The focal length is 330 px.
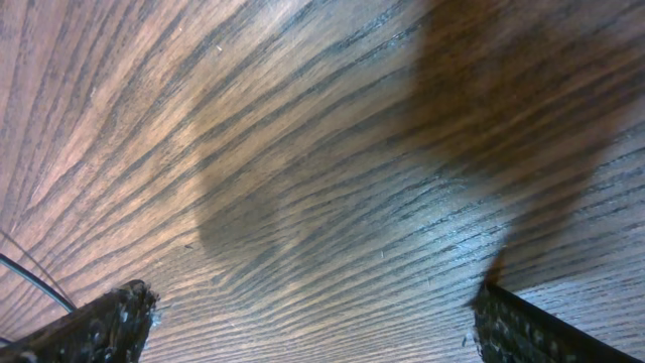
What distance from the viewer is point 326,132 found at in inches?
3.22

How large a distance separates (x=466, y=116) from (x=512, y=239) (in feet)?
0.12

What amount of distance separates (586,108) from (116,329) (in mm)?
111

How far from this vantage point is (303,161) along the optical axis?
0.09 m

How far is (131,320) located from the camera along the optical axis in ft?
0.27

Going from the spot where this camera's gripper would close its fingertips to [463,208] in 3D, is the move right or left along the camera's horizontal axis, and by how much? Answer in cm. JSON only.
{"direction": "right", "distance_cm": 3.6}

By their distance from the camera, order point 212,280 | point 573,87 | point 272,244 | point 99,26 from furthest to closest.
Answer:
point 212,280, point 272,244, point 99,26, point 573,87

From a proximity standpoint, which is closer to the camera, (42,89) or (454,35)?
(454,35)

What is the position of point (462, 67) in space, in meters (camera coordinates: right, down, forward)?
(0.028, -0.023, 0.065)

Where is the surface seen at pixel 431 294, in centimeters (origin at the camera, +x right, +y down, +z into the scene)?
(3.4, 3.5, 10.0)

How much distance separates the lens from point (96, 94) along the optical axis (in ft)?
0.32

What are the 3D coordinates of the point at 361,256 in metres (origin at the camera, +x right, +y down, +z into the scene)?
(0.013, 0.023, 0.100)

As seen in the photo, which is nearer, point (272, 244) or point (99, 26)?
point (99, 26)

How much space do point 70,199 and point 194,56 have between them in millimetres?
95

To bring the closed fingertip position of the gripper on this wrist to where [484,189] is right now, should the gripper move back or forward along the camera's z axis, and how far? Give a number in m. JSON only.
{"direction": "back", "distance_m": 0.018}

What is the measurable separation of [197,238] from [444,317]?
0.09m

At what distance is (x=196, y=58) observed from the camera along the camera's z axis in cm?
8.2

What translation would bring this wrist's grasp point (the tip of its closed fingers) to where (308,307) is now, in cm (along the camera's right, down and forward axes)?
(-0.4, 1.2, 2.7)

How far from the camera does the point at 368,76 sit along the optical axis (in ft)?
0.23

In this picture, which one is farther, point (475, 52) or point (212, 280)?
point (212, 280)

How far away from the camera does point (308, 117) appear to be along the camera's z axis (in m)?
0.08

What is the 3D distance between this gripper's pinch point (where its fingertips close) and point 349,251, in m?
0.02

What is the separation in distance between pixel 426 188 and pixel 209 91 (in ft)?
0.20

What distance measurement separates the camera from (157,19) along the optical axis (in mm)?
79

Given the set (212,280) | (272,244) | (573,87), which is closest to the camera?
(573,87)

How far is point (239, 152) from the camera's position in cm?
9.3

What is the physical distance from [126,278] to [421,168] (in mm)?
146
